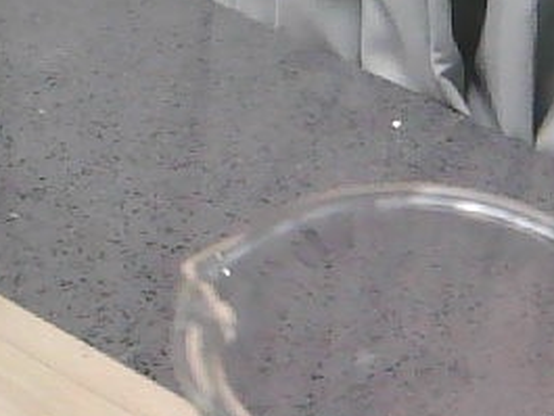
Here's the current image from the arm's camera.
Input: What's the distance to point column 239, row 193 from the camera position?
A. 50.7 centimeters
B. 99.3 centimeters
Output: A
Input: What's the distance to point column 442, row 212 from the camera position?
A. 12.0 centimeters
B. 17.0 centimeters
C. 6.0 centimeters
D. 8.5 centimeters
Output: A
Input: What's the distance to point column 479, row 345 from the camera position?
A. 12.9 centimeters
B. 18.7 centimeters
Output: A
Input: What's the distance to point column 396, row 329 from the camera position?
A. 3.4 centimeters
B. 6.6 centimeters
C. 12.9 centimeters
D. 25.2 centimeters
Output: C
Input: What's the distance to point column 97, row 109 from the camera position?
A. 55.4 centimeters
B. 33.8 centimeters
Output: A
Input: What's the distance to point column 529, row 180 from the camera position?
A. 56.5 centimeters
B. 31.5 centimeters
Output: A
